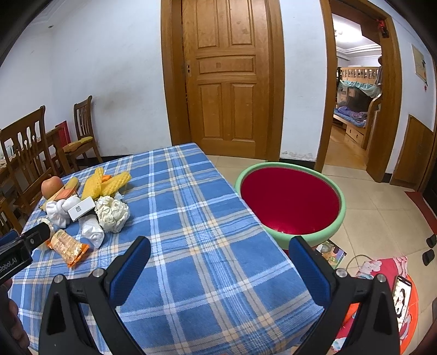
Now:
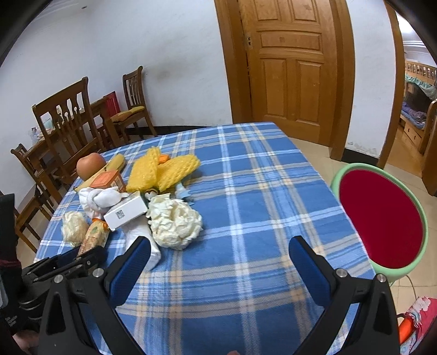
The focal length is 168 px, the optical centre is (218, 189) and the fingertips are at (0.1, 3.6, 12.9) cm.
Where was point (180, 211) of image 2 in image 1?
[114, 203]
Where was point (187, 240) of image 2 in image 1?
[120, 221]
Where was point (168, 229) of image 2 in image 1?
[107, 213]
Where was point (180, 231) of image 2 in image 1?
[114, 214]
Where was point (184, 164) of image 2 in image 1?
[119, 178]
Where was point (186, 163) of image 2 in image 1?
[121, 177]
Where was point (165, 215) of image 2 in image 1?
[105, 203]
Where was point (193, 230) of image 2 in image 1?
[123, 214]
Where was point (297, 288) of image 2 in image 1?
[194, 246]
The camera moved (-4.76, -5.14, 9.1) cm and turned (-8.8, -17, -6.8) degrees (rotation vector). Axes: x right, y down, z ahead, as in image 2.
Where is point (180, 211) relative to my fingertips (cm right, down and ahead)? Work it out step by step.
Match in image 1: (114, 203)
Lens distortion: significant, but it mostly cancels in the depth
Without the rotation = (114, 203) rotated by (8.8, 17, 6.8) degrees = (174, 169)
Disparity in y = 169 - 211 = -42 px
Pixels from centre = 169 - 189 = -20 px
Depth = (focal length * move down - pixels from centre * move ahead) / disparity = (168 * (-5.14) - (-20) * 9.1) / (-42) = (-863.52 - (-182)) / (-42) = -681.52 / (-42) = 16.2 cm
Right of the camera = (x - centre x) * depth / focal length = (180 - 218) * 16.2 / 168 = -3.7 cm
Down from the camera = (y - centre y) * depth / focal length = (211 - 189) * 16.2 / 168 = 2.1 cm
From the fingertips = (right, down, depth) - fingertips = (-3.7, 2.1, 16.2) - (0.1, 3.6, 12.9) = (-3.8, -1.5, 3.3) cm
If I closed now, would that point be between the fingertips? no
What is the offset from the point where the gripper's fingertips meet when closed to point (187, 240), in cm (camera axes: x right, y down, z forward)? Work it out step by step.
Match in image 1: (120, 221)
Lens distortion: significant, but it mostly cancels in the depth
Without the rotation = (120, 221) rotated by (8.8, 17, 6.8) degrees = (178, 185)
Disparity in y = 185 - 240 = -55 px
Pixels from centre = 185 - 189 = -4 px
Depth = (focal length * move down - pixels from centre * move ahead) / disparity = (168 * (-5.14) - (-4) * 9.1) / (-55) = (-863.52 - (-36.4)) / (-55) = -827.12 / (-55) = 15.0 cm
Right of the camera: about -3.0 cm
Down from the camera: about 4.8 cm
From the fingertips = (right, down, depth) - fingertips = (-3.0, 4.8, 15.0) - (0.1, 3.6, 12.9) = (-3.1, 1.2, 2.1) cm
If I closed now, would that point be between the fingertips? no
